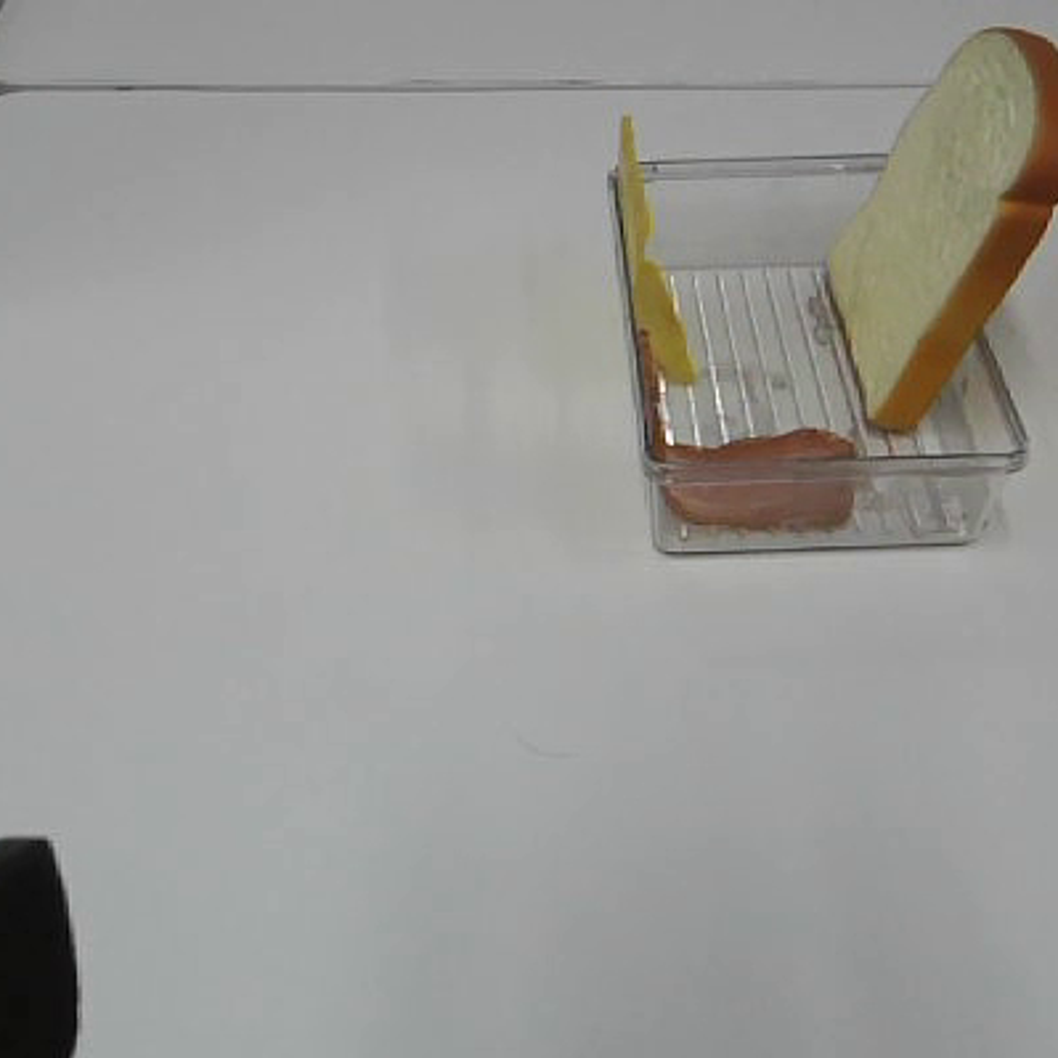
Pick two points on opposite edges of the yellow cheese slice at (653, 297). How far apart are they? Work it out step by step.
True span ≈ 9.4 cm
Opposite edges: (618, 160), (676, 383)
Apparent span = √((676 − 618)² + (383 − 160)²) = 230 px
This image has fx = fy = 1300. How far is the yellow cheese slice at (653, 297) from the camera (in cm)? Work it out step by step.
Depth = focal length × true span ÷ apparent span = 1300 × 9.4 ÷ 230 = 53.1 cm
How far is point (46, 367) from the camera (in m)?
0.54
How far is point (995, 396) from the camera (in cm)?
48.0
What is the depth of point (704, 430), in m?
0.52
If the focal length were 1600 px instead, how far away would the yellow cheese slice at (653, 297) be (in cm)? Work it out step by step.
Depth = focal length × true span ÷ apparent span = 1600 × 9.4 ÷ 230 = 65.4 cm
